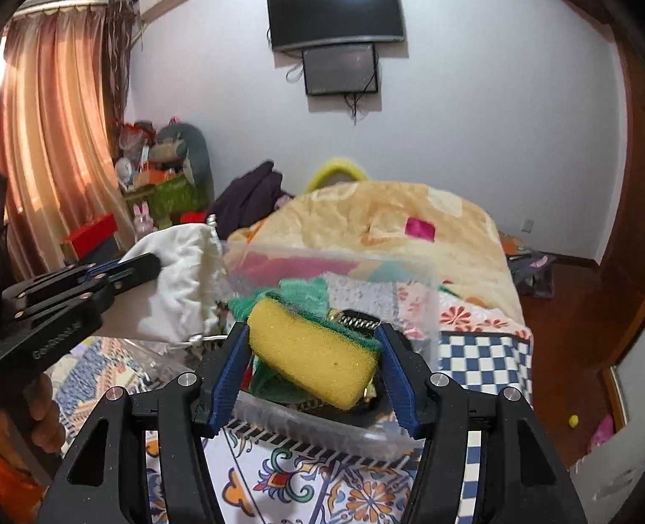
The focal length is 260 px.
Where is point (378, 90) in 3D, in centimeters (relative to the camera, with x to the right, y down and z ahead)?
(31.3, -92.7, 116.4)

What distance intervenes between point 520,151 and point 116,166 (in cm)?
268.5

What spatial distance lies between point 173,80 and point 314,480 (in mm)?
2154

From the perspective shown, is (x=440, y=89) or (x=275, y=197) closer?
(x=275, y=197)

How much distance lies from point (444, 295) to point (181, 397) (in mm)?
350

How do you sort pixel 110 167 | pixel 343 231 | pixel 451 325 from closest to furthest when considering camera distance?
pixel 451 325 < pixel 343 231 < pixel 110 167

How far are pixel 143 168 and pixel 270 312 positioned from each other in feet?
6.003

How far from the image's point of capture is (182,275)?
157 mm

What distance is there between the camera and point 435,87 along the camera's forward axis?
3.525 feet

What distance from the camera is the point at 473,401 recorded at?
0.206 ft

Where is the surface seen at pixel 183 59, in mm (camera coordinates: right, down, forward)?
(-948, -1430, 1206)

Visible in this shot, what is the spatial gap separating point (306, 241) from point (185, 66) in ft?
5.491

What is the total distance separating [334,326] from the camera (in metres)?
0.100

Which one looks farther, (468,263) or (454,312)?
(468,263)

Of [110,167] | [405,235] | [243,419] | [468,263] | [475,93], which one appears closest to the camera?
[243,419]

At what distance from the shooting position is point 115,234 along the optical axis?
918 mm

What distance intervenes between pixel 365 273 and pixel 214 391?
20.0 centimetres

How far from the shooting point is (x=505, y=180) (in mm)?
1222

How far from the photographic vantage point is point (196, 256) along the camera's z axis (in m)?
0.166

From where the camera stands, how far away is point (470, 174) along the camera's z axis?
50.45 inches

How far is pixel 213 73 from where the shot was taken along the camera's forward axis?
1258 millimetres

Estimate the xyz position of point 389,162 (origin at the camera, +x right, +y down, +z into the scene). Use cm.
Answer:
(38.7, -56.9, 138.1)

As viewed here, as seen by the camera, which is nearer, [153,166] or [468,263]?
[468,263]
